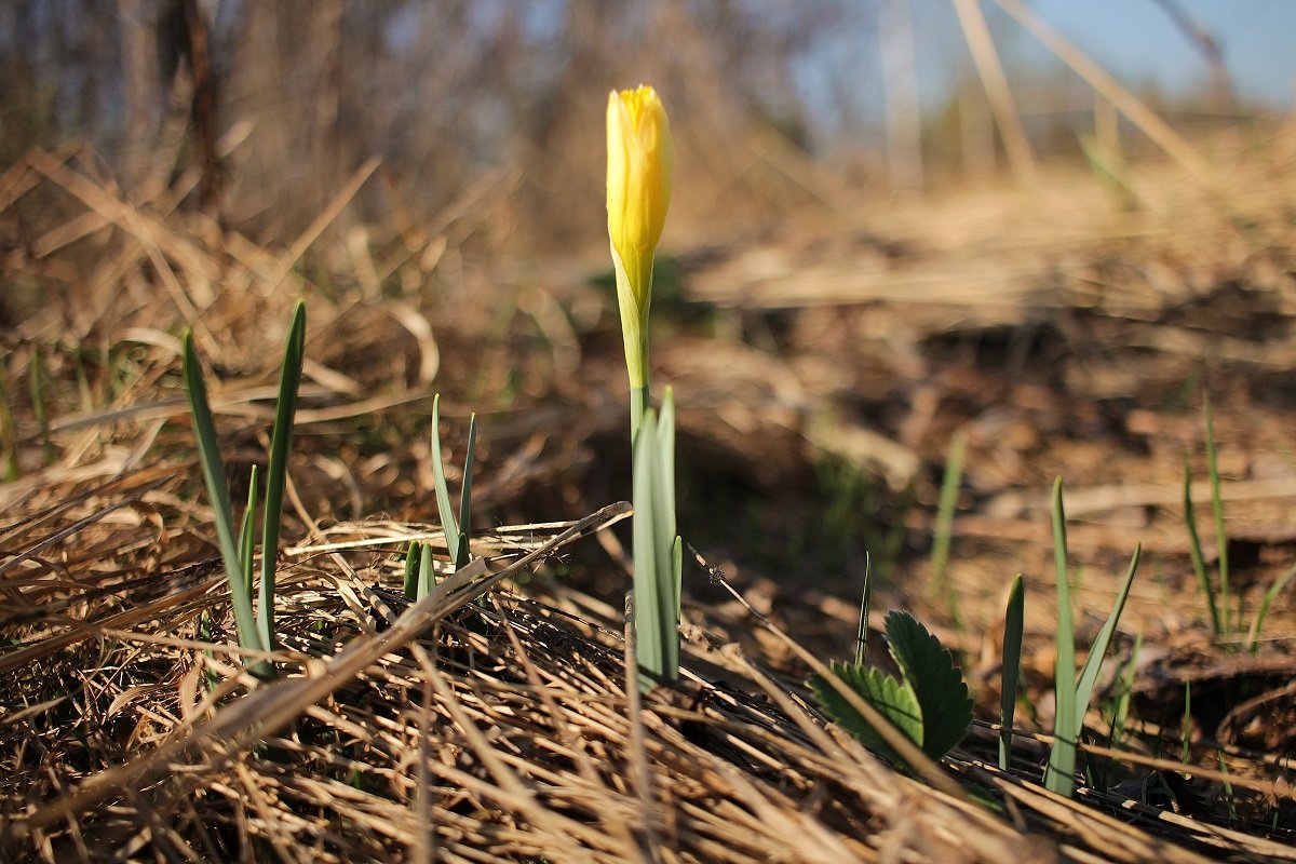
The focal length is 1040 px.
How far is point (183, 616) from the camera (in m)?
0.371
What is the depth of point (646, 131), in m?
0.289
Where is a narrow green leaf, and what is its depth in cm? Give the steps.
Pixel: (280, 469)
Endpoints: (261, 643), (298, 300)
Size in pixels = sqrt((298 - 261)^2 + (643 - 300)^2) = 345 px
Real size ≈ 10.2 cm
Depth = focal length * real size / size in pixels = 1040 * 10.2 / 345 = 30.7 cm
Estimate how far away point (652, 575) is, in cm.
29.3
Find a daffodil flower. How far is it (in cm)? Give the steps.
Pixel: (636, 215)
Endpoints: (634, 426), (642, 85)
Size in pixels = sqrt((642 - 634)^2 + (426 - 85)^2) = 341 px
Real size ≈ 9.7 cm
Depth = focal length * real size / size in pixels = 1040 * 9.7 / 341 = 29.6 cm
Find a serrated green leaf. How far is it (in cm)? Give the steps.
Pixel: (931, 683)
Endpoints: (902, 611), (954, 745)
Size in pixels = sqrt((954 - 902)^2 + (745 - 611)^2) = 144 px
Real size ≈ 4.4 cm
Depth = focal length * real size / size in pixels = 1040 * 4.4 / 144 = 31.8 cm
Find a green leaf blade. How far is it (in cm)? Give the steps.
Pixel: (218, 495)
Endpoints: (184, 335), (252, 648)
Size in pixels = sqrt((252 - 184)^2 + (648 - 335)^2) = 320 px
Real size ≈ 9.3 cm
Depth = focal length * real size / size in pixels = 1040 * 9.3 / 320 = 30.2 cm
